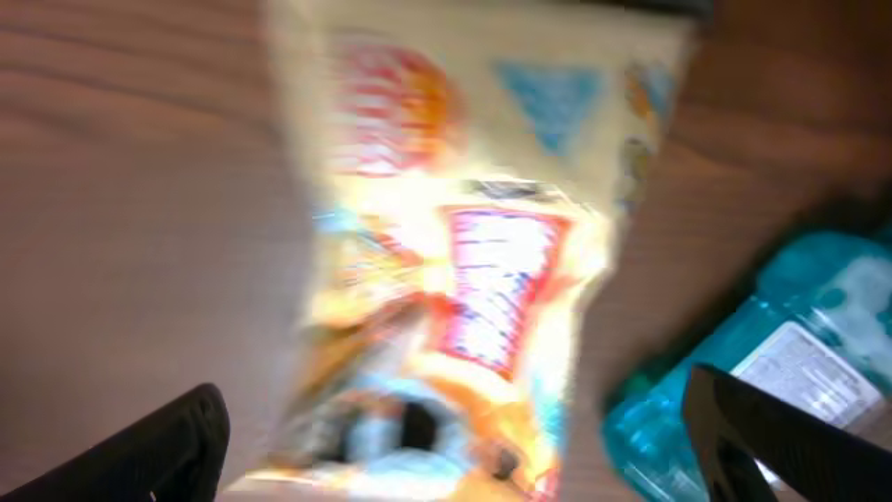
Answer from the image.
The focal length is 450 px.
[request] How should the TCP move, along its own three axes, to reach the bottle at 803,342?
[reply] 138 mm to the right, 33 mm down and 70 mm forward.
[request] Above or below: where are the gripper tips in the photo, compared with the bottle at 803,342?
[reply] Below.
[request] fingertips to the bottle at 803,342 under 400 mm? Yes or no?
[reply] Yes.
